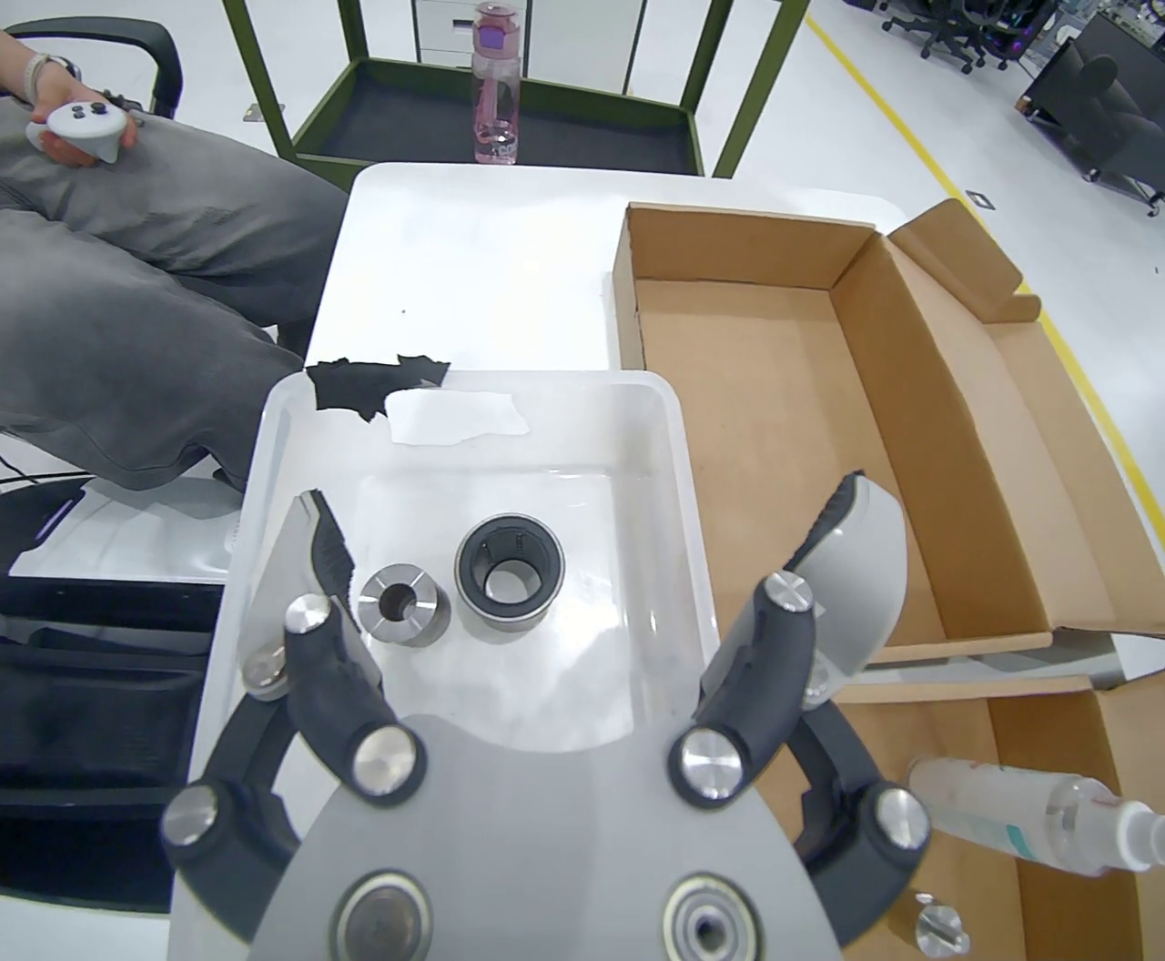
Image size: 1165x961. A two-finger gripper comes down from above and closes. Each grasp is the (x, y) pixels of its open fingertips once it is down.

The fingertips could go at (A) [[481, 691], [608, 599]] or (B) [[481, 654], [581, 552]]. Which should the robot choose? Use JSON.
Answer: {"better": "B", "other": "slips"}

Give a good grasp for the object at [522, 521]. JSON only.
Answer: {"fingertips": [[441, 591], [579, 562]]}

